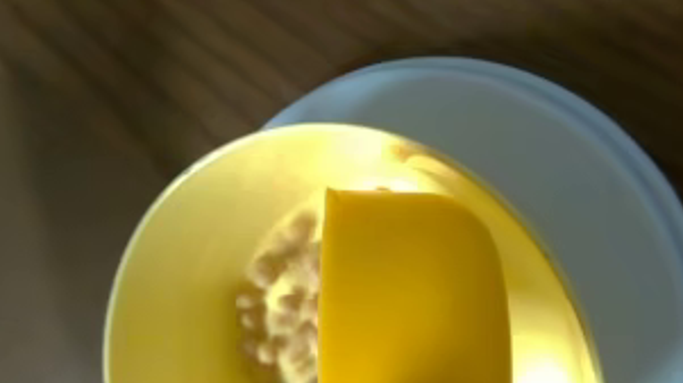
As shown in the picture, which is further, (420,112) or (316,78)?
(316,78)

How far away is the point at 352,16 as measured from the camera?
0.243 m

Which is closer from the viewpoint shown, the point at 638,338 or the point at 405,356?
the point at 405,356

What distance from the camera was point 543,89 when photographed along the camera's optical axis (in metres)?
0.194

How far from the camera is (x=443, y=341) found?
11.9 centimetres

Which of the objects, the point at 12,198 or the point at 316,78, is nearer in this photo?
the point at 316,78

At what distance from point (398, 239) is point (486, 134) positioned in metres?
0.070

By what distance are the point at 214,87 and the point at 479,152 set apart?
0.115 metres

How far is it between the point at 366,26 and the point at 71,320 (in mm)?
168

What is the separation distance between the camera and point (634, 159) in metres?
0.186

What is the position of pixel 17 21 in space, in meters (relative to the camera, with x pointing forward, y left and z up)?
(0.302, 0.133, 0.069)

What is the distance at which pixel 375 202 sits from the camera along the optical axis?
13.1 cm

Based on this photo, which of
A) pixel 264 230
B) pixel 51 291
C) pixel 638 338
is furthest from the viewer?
pixel 51 291

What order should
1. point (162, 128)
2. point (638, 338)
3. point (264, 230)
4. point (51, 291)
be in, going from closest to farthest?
point (638, 338) < point (264, 230) < point (162, 128) < point (51, 291)

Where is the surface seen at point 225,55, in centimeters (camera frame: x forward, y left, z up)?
(26.2, 4.1, 4.7)

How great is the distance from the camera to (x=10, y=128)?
0.305 meters

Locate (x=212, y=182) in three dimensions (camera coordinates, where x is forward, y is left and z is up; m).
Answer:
(0.173, 0.031, 0.002)

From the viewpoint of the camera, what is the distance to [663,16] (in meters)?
0.207

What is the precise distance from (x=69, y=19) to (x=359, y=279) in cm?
21.9

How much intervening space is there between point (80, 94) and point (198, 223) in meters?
0.133

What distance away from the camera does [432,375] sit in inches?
4.60

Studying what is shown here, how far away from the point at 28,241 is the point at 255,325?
0.147 m

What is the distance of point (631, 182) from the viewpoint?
17.8 cm
